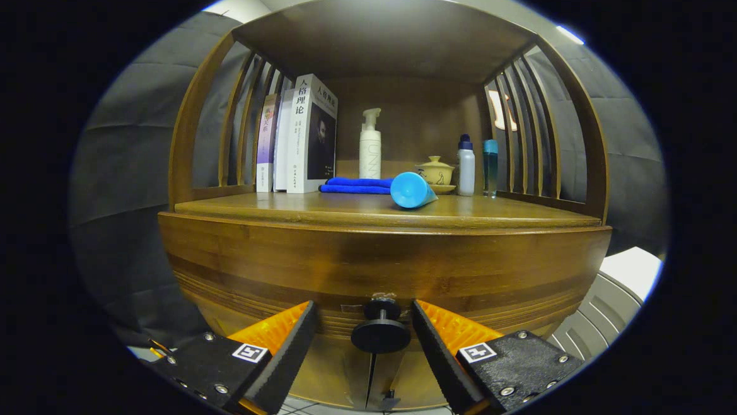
depth of the small lidded teacup located at (434,171)
Answer in cm. The small lidded teacup located at (434,171) sits about 37.0 cm away.
From the camera's viewpoint, is the folded blue cloth located at (356,183) closer in than the blue cup located at (410,190)? True or false? false
In this picture, how far from the camera is the white pump bottle located at (369,146)? Answer in cm. Around 38.8 cm.
I'd like the distance from the camera to the round black knob located at (381,330). Answer in cm. Approximately 10.4 cm.
Could you estimate how far pixel (218,119) is from the camera? Answer in cm. Pixel (218,119) sits about 66.9 cm away.
What's the distance from my viewpoint to pixel (521,258)? Answer in cm. Pixel (521,258) sits about 12.9 cm away.
Is pixel (500,106) further away from the camera than pixel (478,128)? True or false? false
When you look at this picture and think about how far things are from the camera, which would you say is nearer, pixel (323,86) or pixel (468,227)? It's pixel (468,227).
